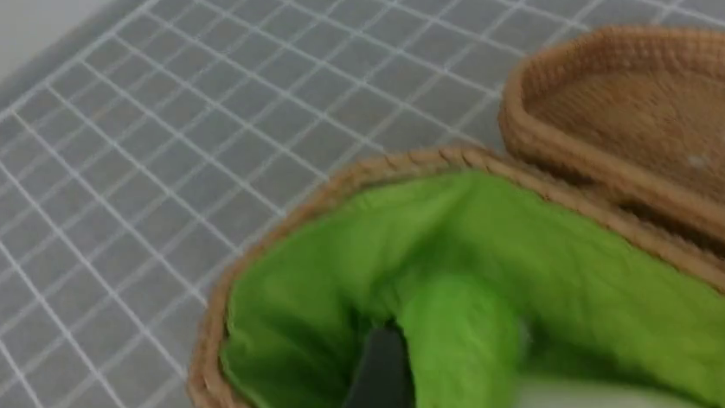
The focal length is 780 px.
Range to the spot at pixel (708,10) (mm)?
538 mm
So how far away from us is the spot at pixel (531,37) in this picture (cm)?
58.1 cm
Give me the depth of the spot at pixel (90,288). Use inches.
22.3 in
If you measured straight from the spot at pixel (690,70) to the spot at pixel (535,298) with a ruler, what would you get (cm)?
18.1 cm
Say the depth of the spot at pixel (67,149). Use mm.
690 mm
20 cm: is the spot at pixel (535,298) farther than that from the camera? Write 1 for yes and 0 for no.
1
